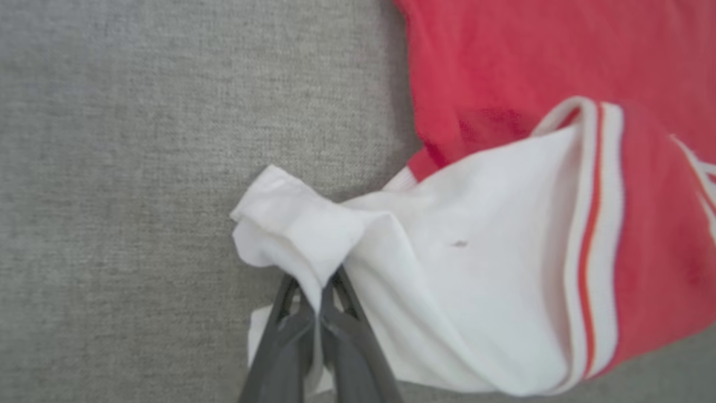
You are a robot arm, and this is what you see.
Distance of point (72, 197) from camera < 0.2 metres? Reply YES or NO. YES
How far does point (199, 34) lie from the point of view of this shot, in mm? Estimated at 107 millimetres.
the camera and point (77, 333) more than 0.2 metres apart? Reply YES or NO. NO
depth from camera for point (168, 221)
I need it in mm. The depth is 97 millimetres.
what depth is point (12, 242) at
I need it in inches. It's roughly 3.4 inches from the lens.
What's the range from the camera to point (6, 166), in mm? Approximately 87 millimetres.
